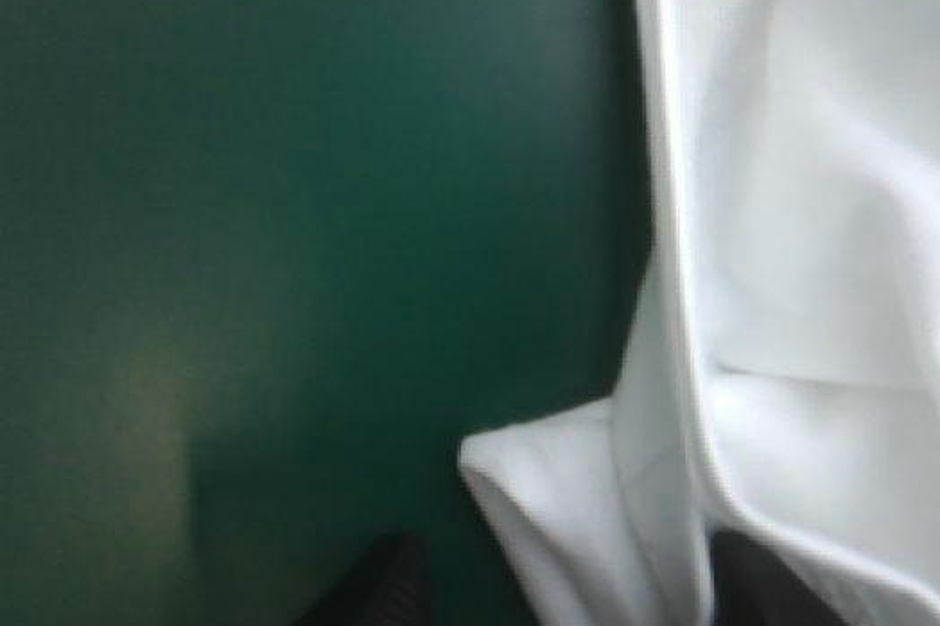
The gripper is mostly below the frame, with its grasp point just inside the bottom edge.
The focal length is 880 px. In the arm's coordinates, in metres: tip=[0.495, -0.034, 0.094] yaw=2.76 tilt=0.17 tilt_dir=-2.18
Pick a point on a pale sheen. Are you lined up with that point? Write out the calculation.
Pale sheen: pixel (164, 408)
Spot straight below the gripper: (578, 595)
Error right in the picture ~ -0.052 m
Error up in the picture ~ 0.028 m
Picture right, in the arm's axes = (cos(yaw), sin(yaw)) = (cos(2.76), sin(2.76)) = (-0.928, 0.372)
Picture up, in the arm's axes = (-sin(yaw), cos(yaw)) = (-0.372, -0.928)
Move = error right * picture right + error up * picture up = -0.052 * (-0.928, 0.372) + 0.028 * (-0.372, -0.928) = (0.038, -0.045) m
Goal = tip + move = (0.495, -0.034) + (0.038, -0.045) = (0.533, -0.079) m
Length of the move = sqrt(0.038**2 + (-0.045)**2) = 0.059 m
Lined up (within 0.02 m)? 0.059 >= 0.02, so no
